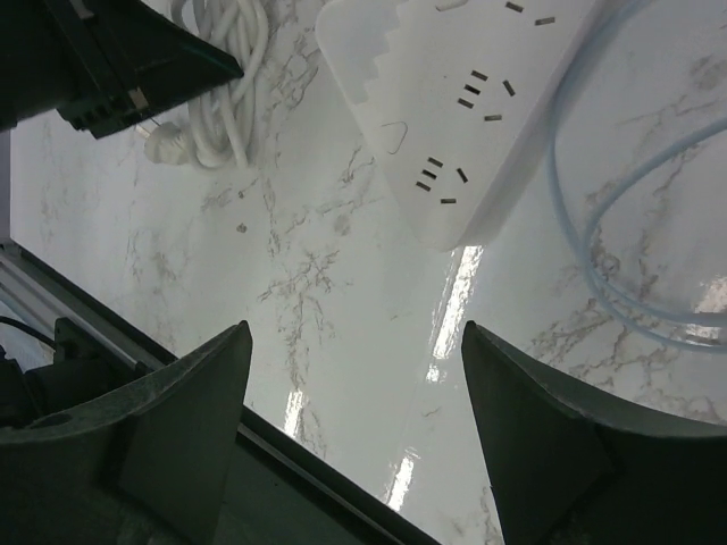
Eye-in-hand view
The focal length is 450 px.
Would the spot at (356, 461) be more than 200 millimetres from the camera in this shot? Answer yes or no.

Yes

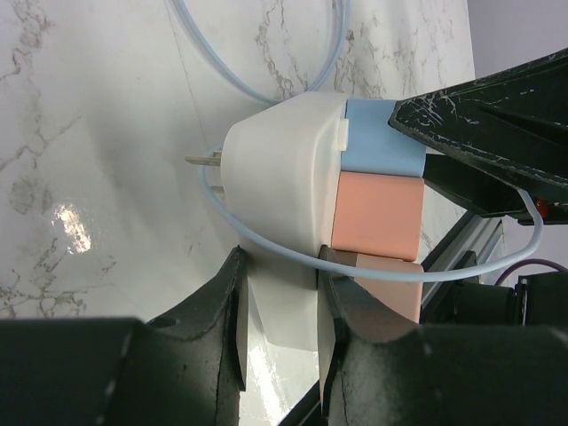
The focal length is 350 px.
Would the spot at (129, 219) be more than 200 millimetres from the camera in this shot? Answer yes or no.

No

